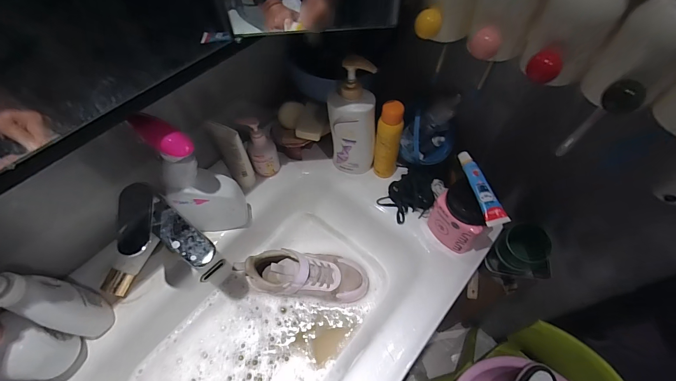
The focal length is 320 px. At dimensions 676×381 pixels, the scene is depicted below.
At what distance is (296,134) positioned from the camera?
618 mm

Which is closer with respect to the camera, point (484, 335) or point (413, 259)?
point (413, 259)

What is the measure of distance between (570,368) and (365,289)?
2.018ft

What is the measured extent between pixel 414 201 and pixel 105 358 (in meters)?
0.58

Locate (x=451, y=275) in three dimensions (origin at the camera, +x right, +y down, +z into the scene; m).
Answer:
(0.195, 0.146, 0.542)

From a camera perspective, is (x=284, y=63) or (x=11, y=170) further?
(x=284, y=63)

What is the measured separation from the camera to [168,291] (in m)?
0.55

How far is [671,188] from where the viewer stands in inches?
15.42

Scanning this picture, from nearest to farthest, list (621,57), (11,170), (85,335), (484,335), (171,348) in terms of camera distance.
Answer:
(11,170) < (621,57) < (85,335) < (171,348) < (484,335)

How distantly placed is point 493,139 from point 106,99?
61.3cm

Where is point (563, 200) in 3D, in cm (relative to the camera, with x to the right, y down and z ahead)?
(45.1, 1.9, 63.3)

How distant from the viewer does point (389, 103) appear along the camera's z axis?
20.54 inches

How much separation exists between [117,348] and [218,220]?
255mm

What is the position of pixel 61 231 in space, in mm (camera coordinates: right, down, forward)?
(-442, 65, 507)

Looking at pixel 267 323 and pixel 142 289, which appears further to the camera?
pixel 267 323

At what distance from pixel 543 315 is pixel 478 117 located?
68.8 cm

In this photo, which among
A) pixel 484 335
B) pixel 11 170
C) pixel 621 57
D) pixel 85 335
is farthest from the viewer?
pixel 484 335

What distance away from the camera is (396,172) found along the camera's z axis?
0.66 metres

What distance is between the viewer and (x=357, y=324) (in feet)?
1.93

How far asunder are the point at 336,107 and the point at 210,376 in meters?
0.51

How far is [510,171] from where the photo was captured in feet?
2.02

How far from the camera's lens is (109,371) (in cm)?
50.8

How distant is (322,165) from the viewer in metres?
0.69
